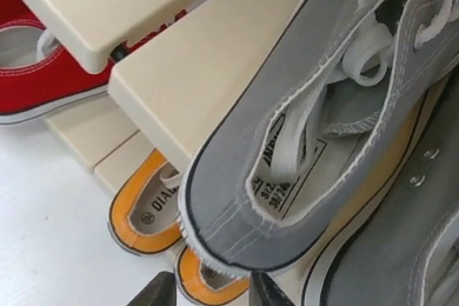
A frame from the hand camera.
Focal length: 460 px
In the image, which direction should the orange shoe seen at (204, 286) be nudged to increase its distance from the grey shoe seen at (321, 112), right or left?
left
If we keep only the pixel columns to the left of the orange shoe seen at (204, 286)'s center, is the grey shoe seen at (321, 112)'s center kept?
no
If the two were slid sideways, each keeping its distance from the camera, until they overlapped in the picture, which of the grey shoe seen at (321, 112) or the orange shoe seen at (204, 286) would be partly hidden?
the orange shoe
